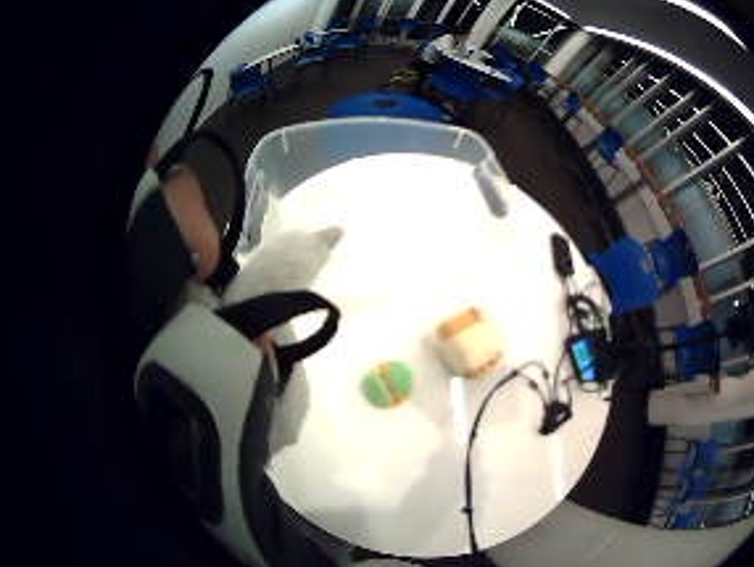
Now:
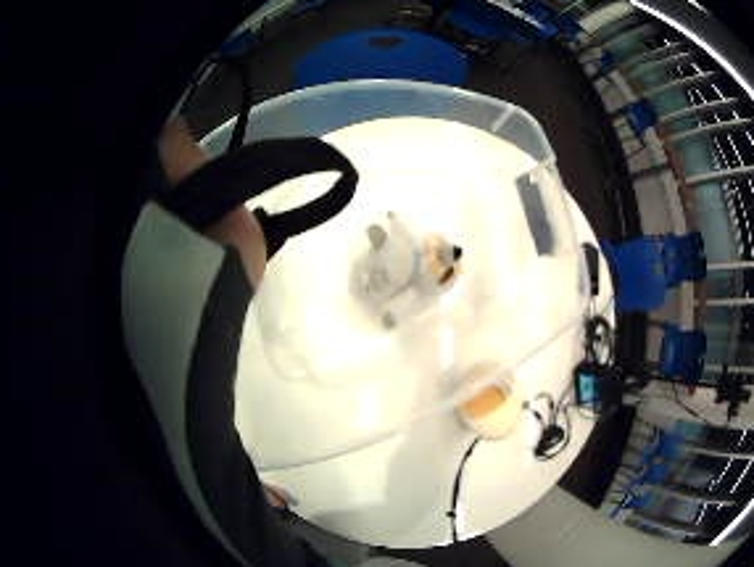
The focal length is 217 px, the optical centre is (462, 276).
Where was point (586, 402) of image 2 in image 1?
[585, 373]
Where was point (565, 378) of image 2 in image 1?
[557, 348]
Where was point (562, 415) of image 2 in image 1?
[563, 389]
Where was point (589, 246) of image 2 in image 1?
[557, 237]
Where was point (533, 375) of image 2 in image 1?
[521, 344]
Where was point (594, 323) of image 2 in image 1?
[574, 298]
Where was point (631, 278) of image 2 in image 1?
[620, 280]
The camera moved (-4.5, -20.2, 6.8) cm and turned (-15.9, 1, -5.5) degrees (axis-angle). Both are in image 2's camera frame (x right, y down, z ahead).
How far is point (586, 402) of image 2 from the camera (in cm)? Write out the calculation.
Match in image 1: (585, 373)
Lens distortion: too large to triangulate
Depth by eye ≈ 47.5 cm
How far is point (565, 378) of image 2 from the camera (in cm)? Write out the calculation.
Match in image 1: (557, 348)
Lens distortion: too large to triangulate
Depth by eye ≈ 48.3 cm
